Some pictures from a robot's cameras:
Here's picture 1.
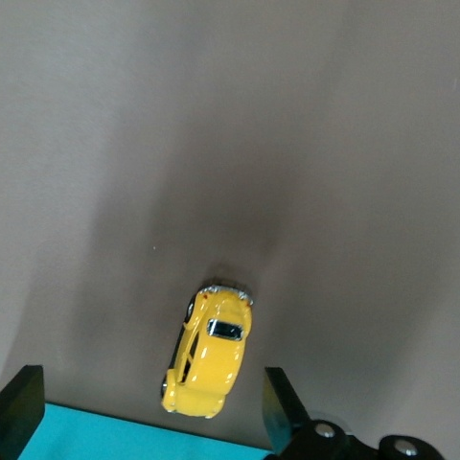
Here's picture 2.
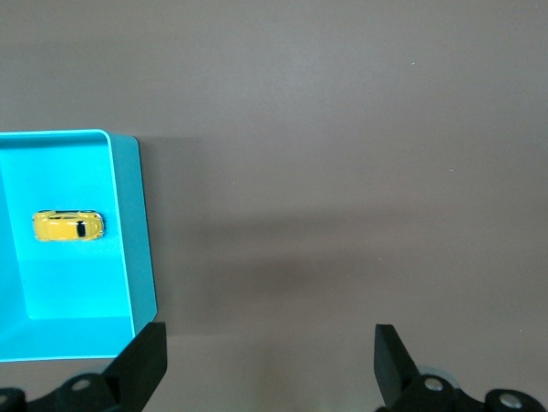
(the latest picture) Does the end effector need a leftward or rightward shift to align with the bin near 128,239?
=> left
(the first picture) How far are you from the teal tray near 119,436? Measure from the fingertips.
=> 15.2cm
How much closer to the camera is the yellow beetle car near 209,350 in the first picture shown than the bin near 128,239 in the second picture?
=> 24.1cm
